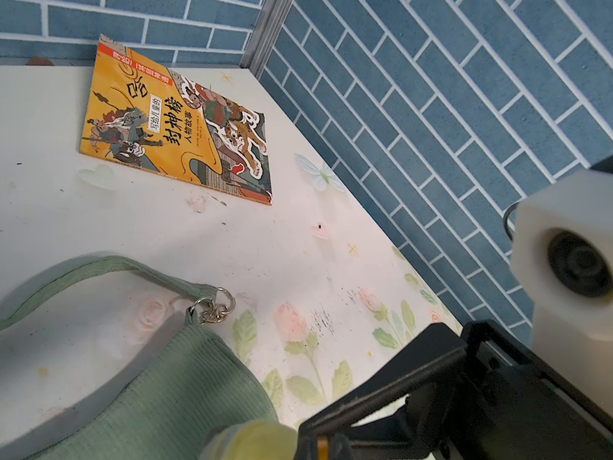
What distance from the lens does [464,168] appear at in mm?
527

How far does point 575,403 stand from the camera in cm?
9.3

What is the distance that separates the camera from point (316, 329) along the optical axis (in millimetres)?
385

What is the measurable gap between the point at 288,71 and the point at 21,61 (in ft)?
1.332

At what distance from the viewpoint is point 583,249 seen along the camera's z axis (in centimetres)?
7.2

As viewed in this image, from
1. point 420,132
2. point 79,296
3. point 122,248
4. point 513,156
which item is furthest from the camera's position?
point 420,132

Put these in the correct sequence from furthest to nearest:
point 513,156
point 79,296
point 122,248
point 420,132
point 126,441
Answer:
point 420,132, point 513,156, point 122,248, point 79,296, point 126,441

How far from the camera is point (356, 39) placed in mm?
565

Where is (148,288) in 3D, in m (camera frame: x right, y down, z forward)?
(-0.154, 0.055, 0.308)

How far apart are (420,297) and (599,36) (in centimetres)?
41.0

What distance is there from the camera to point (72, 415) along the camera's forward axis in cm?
22.7

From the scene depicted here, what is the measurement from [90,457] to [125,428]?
0.083 feet

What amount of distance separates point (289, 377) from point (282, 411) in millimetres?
35

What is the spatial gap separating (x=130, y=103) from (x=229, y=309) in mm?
269

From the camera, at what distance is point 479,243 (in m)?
0.550

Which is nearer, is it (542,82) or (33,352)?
(33,352)

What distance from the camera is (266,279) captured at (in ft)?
1.272

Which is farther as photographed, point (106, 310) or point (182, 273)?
point (182, 273)

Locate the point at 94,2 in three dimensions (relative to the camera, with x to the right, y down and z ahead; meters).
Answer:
(-0.249, -0.249, 0.415)

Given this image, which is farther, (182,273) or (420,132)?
(420,132)

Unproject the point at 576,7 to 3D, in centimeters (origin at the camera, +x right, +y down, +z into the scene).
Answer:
(34.0, -25.8, 40.1)

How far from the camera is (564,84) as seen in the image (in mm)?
425

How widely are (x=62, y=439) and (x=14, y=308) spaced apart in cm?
10.2
